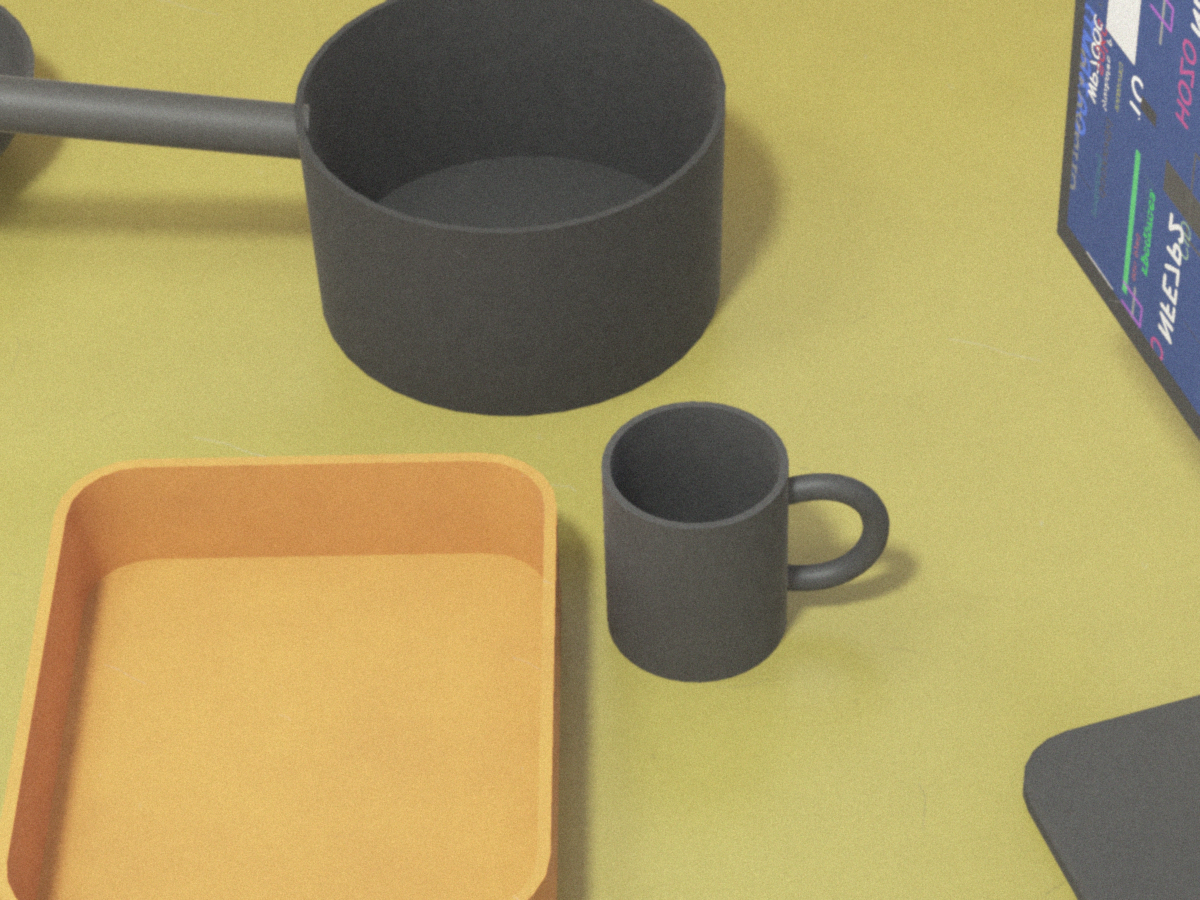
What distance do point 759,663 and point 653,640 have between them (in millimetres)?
42

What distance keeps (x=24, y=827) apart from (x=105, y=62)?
0.484 metres

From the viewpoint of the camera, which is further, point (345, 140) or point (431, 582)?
point (345, 140)

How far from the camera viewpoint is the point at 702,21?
5.016ft

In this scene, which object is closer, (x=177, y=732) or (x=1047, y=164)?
(x=177, y=732)

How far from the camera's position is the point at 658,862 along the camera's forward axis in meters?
1.167

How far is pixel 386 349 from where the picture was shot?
1.336 m

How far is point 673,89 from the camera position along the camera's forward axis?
4.564ft

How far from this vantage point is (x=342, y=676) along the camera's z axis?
123.2 cm

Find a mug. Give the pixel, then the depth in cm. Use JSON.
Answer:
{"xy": [720, 569], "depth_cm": 119.1}

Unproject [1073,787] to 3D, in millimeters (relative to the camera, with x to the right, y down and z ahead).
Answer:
(164, 117, 1174)

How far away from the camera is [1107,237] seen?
1.199 m

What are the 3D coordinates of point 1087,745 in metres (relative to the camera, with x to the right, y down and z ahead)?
(0.171, 0.103, 1.188)

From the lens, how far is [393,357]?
1.336m

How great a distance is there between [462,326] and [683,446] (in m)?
0.119

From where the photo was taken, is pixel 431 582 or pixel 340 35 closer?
pixel 431 582

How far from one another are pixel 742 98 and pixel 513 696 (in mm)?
370

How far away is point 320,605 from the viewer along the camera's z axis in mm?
1259
